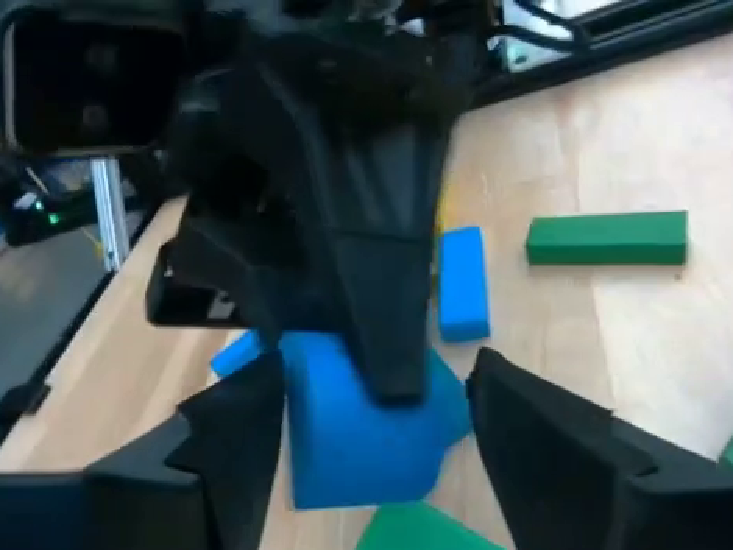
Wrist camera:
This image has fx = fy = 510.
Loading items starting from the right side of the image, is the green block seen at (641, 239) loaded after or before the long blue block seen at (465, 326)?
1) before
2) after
1
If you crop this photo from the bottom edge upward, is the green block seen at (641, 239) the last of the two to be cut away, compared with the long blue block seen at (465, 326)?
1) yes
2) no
1
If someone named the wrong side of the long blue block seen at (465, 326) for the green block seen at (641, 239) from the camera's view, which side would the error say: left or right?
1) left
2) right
1
